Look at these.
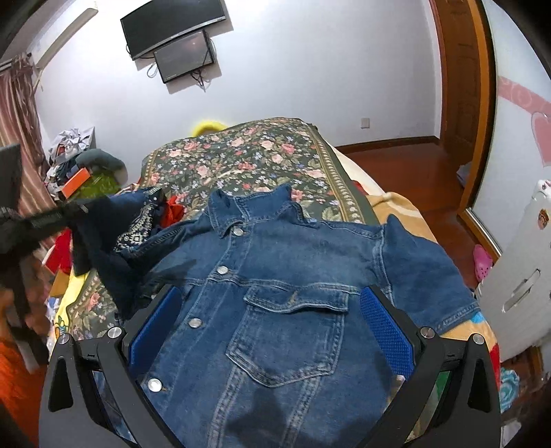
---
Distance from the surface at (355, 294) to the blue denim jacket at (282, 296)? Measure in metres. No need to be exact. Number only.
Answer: 0.10
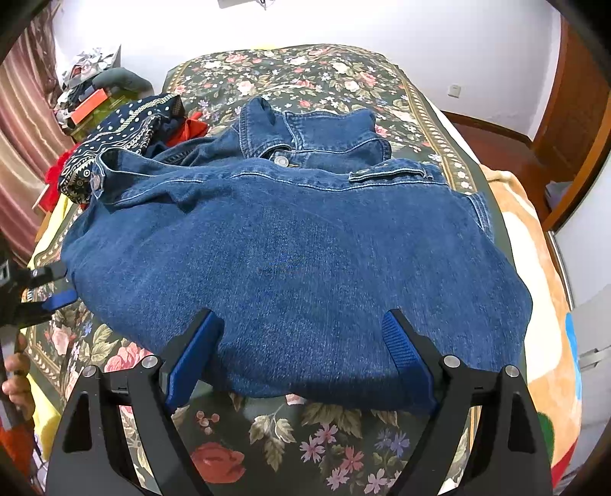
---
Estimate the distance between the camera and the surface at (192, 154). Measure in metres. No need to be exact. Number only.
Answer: 0.28
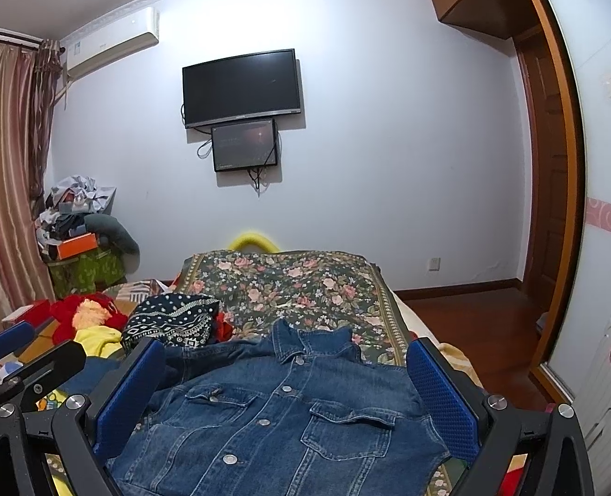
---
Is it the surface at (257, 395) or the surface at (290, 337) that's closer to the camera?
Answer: surface at (257, 395)
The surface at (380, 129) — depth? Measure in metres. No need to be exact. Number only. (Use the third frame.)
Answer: 1.67
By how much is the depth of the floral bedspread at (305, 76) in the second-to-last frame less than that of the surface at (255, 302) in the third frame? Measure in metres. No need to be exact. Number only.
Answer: 0.49
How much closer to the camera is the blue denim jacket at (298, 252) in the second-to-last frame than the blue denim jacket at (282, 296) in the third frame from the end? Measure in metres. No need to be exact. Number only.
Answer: 0.12
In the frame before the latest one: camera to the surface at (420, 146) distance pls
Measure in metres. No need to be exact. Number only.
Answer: 0.29
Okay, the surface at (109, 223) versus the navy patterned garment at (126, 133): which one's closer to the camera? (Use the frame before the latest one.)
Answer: surface at (109, 223)
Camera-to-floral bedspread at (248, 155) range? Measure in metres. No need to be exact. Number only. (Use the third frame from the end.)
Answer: 0.66
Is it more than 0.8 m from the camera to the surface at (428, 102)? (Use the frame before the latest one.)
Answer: No
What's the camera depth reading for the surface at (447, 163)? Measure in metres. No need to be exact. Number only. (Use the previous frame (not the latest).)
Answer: 0.26
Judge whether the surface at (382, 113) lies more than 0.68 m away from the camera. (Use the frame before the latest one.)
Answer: No
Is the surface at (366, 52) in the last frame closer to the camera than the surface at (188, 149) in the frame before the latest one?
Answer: No
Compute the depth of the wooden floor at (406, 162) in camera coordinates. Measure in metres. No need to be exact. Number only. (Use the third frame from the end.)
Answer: 1.43
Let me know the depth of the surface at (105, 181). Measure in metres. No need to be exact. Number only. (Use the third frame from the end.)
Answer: 1.40
